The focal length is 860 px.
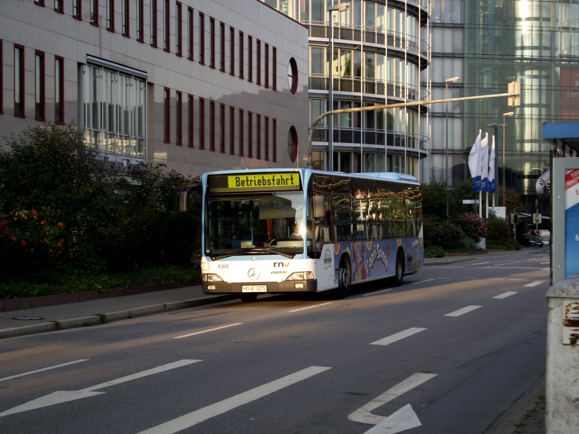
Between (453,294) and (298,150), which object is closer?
(453,294)

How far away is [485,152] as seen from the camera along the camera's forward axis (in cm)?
6369

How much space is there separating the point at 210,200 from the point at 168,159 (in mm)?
18518

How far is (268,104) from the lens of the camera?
47281mm

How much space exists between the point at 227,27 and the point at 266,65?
188 inches

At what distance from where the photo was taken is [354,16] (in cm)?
6294

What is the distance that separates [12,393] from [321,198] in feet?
35.8

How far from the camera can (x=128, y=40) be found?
35031 millimetres

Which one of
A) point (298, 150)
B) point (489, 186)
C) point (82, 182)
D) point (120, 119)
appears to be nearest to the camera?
point (82, 182)

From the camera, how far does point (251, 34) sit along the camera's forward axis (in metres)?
44.8

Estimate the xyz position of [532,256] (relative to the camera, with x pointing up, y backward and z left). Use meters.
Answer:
(-2.56, -55.81, -15.83)

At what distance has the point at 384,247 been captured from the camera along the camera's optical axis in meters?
25.1

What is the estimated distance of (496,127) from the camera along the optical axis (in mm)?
75688

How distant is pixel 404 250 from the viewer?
27.2m

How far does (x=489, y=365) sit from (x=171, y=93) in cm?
2937

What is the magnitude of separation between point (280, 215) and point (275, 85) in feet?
97.4

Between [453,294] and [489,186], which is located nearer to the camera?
[453,294]

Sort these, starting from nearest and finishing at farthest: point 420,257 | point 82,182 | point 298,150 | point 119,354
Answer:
point 119,354
point 82,182
point 420,257
point 298,150

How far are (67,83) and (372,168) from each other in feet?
121

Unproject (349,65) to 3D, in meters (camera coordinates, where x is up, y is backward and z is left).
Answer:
(11.12, -62.84, -4.37)

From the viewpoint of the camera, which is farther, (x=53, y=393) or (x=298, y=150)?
(x=298, y=150)

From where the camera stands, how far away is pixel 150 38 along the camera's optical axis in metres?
36.7

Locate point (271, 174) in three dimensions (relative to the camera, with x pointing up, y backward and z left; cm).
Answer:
(97, -1955, 41)
